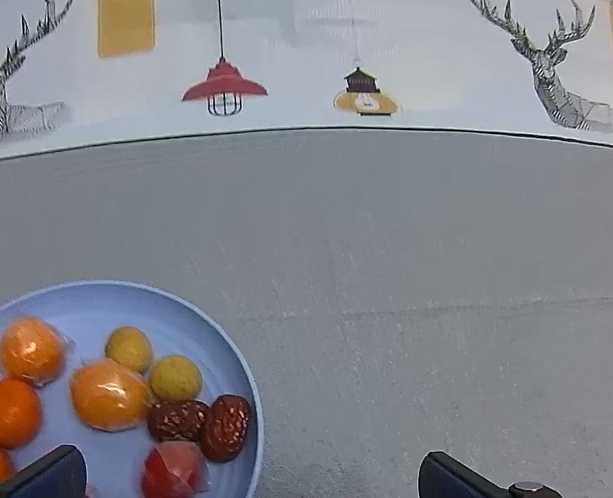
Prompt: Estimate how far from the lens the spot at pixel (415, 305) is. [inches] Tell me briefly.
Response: The spot at pixel (415, 305) is at a depth of 12.4 inches.

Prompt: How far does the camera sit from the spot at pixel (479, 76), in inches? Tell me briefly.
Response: The camera sees the spot at pixel (479, 76) at a depth of 20.6 inches.

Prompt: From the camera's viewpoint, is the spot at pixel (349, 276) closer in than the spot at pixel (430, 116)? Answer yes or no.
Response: Yes

